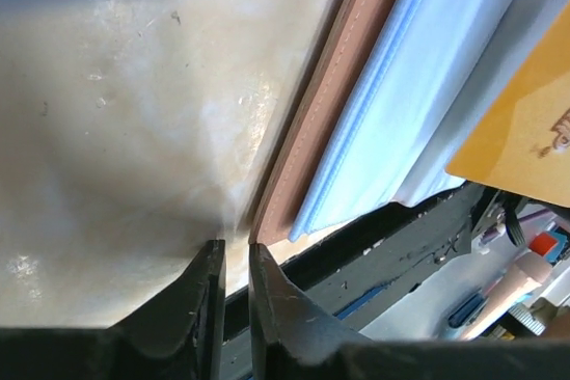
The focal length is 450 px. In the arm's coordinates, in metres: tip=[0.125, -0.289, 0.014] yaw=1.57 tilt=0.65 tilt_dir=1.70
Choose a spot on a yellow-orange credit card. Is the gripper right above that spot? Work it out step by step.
Yellow-orange credit card: pixel (545, 148)
Going straight down, the gripper lands at: (224, 244)
Offset right in the image: about 0.104 m
Offset up in the image: about 0.021 m
Image right, in the arm's axes = (cos(yaw), sin(yaw)) = (cos(1.57), sin(1.57)) = (0.001, 1.000)
Image up, in the arm's axes = (-sin(yaw), cos(yaw)) = (-1.000, 0.001)
Move = offset right * image right + offset up * image up = 0.104 * (0.001, 1.000) + 0.021 * (-1.000, 0.001) = (-0.021, 0.104) m
Target = tip + move = (0.125, -0.289) + (-0.021, 0.104) = (0.104, -0.185) m
Length of the move = sqrt((-0.021)^2 + 0.104^2) = 0.106 m
Lined up (within 0.02 m)? 0.106 >= 0.02, so no
